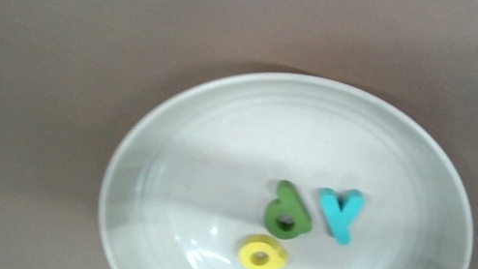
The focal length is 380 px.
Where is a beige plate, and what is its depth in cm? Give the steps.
Location: (138, 173)
Endpoints: (99, 224), (472, 224)
Size in the image = 472 − 99 = 373 px
True size ≈ 19.3 cm
Distance = focal length × true size ÷ size in the image = 380 × 19.3 ÷ 373 = 19.7 cm
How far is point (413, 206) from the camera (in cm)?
20.4
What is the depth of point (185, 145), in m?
0.196
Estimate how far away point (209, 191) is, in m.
0.213
